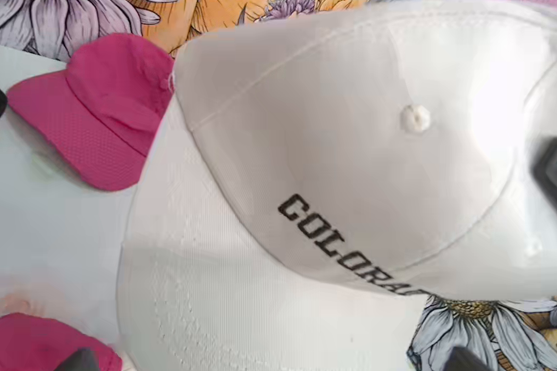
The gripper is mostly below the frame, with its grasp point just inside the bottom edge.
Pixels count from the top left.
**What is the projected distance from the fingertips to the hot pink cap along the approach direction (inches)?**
14.0

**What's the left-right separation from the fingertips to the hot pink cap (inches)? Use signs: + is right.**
-8.5

